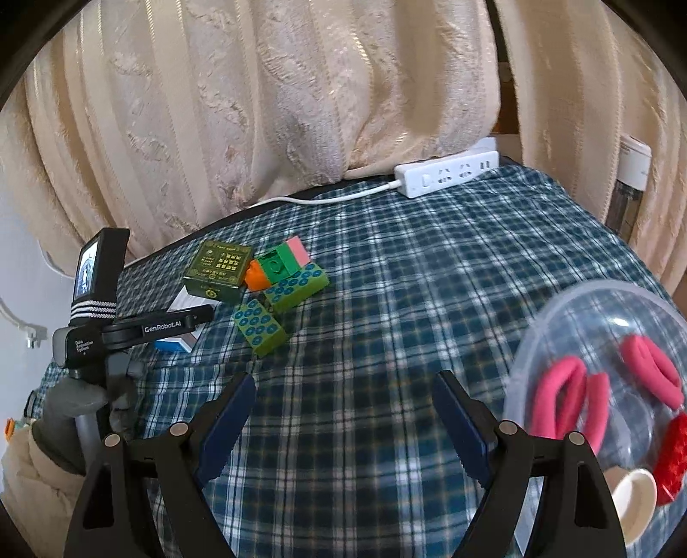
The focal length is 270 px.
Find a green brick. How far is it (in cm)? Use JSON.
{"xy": [261, 330], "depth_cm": 21.6}
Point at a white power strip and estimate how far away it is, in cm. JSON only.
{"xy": [433, 175], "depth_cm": 33.1}
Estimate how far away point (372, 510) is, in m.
0.115
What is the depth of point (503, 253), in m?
0.226
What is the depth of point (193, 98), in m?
0.292
